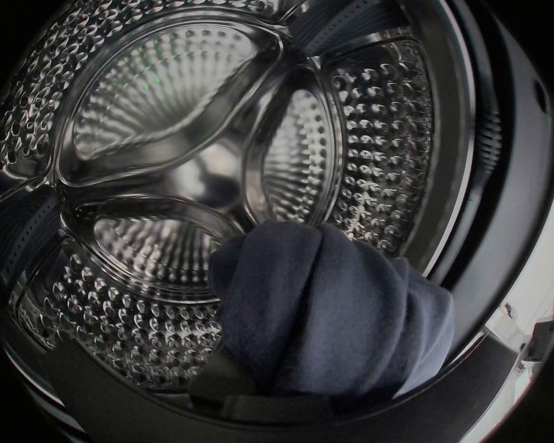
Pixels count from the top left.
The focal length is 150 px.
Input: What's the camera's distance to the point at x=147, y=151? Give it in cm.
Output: 13.2 centimetres
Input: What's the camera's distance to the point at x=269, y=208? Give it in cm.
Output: 24.0 centimetres
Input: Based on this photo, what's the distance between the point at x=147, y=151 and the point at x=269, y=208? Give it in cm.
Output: 18.8 centimetres
